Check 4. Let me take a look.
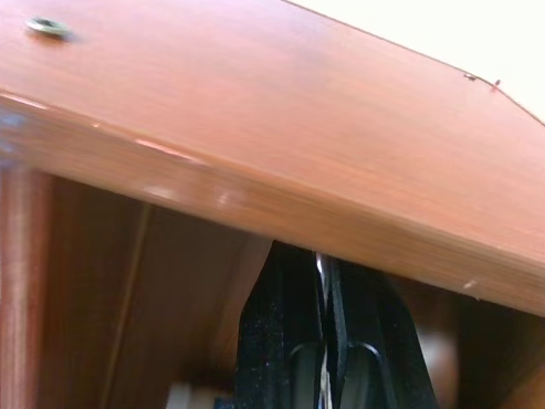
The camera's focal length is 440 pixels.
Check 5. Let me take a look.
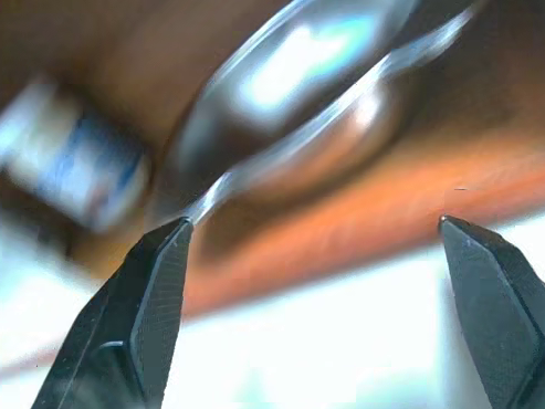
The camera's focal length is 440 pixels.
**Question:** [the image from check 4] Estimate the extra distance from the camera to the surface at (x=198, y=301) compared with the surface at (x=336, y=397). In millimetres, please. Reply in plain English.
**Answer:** The surface at (x=198, y=301) is more remote from the camera than the surface at (x=336, y=397) by 99 mm.

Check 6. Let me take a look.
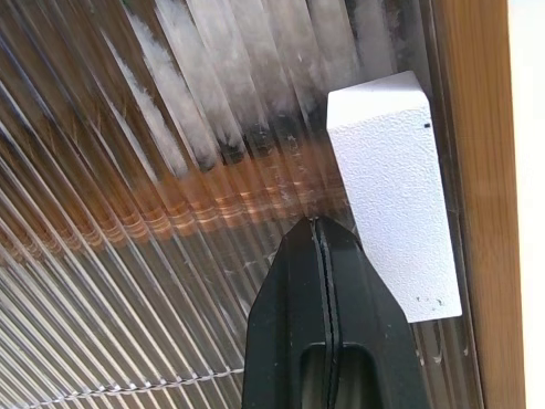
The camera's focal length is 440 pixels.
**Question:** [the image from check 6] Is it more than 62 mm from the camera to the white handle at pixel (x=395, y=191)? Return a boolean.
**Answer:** True

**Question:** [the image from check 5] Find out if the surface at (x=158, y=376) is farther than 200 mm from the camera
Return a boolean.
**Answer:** False

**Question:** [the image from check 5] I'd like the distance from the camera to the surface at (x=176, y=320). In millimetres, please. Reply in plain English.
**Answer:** The distance between the lens and the surface at (x=176, y=320) is 94 mm.

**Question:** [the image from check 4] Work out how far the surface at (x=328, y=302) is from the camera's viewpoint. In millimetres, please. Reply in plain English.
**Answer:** The range from the camera to the surface at (x=328, y=302) is 76 mm.

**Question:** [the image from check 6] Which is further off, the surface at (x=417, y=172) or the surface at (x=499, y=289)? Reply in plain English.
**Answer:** Seen from the camera, of the surface at (x=417, y=172) and the surface at (x=499, y=289) the further one is the surface at (x=499, y=289).

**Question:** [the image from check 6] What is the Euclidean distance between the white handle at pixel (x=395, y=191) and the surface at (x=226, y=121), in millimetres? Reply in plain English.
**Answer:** Measured in 3D, the distance from the white handle at pixel (x=395, y=191) to the surface at (x=226, y=121) is 39 mm.

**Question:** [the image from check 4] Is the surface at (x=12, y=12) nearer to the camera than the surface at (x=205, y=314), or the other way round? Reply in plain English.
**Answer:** Of the two, the surface at (x=205, y=314) and the surface at (x=12, y=12), the one nearest the camera is the surface at (x=12, y=12).

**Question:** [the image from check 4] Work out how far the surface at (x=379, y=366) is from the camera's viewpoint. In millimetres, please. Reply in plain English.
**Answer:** The depth at the surface at (x=379, y=366) is 68 mm.

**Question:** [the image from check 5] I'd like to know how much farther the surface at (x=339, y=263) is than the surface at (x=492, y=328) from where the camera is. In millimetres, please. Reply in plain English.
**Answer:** From the viewpoint, the surface at (x=339, y=263) is farther than the surface at (x=492, y=328) by approximately 70 mm.

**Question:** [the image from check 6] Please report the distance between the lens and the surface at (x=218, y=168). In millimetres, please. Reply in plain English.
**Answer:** The depth at the surface at (x=218, y=168) is 105 mm.

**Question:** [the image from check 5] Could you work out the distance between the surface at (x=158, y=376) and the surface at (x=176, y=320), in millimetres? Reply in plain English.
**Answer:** The Euclidean distance from the surface at (x=158, y=376) to the surface at (x=176, y=320) measures 15 mm.

